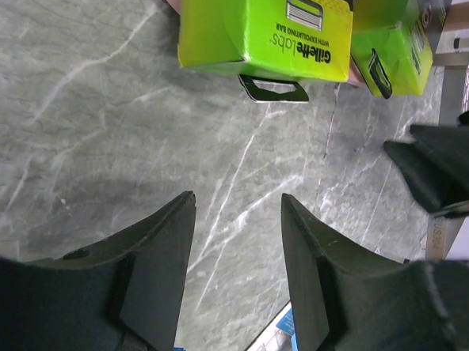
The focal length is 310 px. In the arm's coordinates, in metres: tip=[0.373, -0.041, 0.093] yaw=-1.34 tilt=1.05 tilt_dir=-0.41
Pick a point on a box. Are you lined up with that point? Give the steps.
Box: pixel (402, 6)
Where the gripper would land if it went straight down: (154, 179)
Offset right in the picture ≈ 0.181 m
Offset up in the picture ≈ 0.137 m
Picture right, in the arm's axes = (cos(yaw), sin(yaw)) = (cos(-1.34), sin(-1.34)) = (0.229, -0.973)
Picture up, in the arm's axes = (-sin(yaw), cos(yaw)) = (0.973, 0.229)
Move = offset right × picture right + offset up × picture up = 0.181 × (0.229, -0.973) + 0.137 × (0.973, 0.229) = (0.175, -0.145) m
Target = tip + move = (0.373, -0.041) + (0.175, -0.145) = (0.548, -0.186) m
Distance to move = √(0.175² + (-0.145)²) = 0.227 m
Lined up (within 0.02 m)? 0.227 ≥ 0.02, so no
